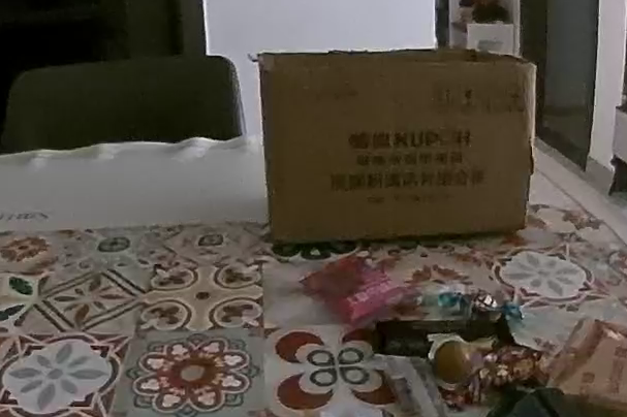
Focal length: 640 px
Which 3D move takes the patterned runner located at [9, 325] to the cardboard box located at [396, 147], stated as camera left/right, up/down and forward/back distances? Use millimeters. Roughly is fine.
299 right, then 138 up, then 55 forward

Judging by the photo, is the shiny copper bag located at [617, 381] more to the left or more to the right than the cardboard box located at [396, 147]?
right

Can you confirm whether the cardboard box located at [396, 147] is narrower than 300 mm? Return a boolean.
True

